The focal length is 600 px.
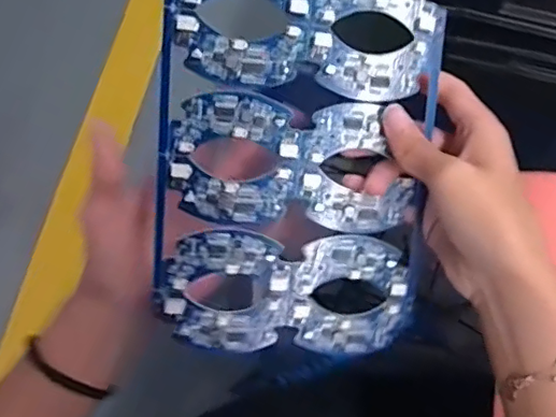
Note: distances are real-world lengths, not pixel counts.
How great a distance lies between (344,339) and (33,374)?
0.179 metres

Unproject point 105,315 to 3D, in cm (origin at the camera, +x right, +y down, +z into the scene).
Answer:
(-9.6, 6.2, 36.1)

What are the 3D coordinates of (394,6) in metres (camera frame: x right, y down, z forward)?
(0.059, -0.102, 0.299)

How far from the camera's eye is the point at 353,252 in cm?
32.0

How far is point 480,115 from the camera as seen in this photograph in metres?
0.294

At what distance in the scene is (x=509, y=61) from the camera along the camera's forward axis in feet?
1.243

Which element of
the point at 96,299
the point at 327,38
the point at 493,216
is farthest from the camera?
the point at 96,299

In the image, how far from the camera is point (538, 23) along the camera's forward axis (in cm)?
34.3

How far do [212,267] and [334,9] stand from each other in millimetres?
145

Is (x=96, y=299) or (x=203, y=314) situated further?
(x=96, y=299)

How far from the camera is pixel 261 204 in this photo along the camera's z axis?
315 mm

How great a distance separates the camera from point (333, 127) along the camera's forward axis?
311 mm

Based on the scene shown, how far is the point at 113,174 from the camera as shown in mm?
337

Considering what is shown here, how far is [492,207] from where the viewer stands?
0.843 ft

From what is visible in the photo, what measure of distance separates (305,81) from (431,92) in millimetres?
66

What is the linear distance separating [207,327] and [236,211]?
0.211 feet

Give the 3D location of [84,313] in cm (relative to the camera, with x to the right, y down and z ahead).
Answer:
(-10.8, 6.0, 36.0)

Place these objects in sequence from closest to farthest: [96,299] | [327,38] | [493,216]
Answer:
[493,216] → [327,38] → [96,299]

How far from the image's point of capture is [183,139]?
1.011ft

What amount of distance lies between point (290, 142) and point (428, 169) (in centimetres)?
7.4

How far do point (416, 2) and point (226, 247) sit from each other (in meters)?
0.159

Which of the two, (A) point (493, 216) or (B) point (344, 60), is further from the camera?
(B) point (344, 60)

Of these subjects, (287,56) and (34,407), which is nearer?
(287,56)
